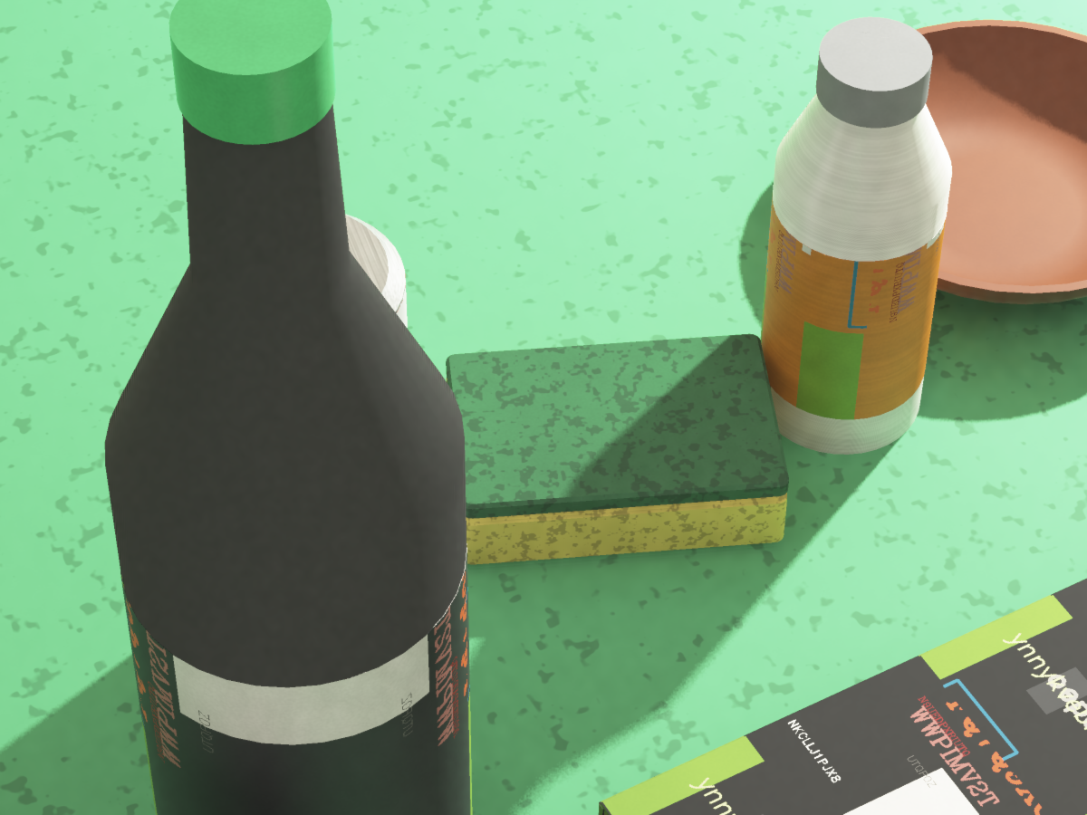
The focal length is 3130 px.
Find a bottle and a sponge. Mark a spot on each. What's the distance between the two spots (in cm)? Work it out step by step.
Bottle: at (856, 244), depth ≈ 84.7 cm
Sponge: at (619, 448), depth ≈ 87.5 cm
Offset across the image ≈ 8.5 cm
Depth offset = 87.5 - 84.7 = 2.8 cm
Distance = sqrt(offset across the image^2 + depth offset^2) = sqrt(8.5^2 + 2.8^2) = 8.9 cm
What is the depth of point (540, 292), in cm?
95.4
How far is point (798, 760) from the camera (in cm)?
80.5
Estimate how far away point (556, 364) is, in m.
0.897
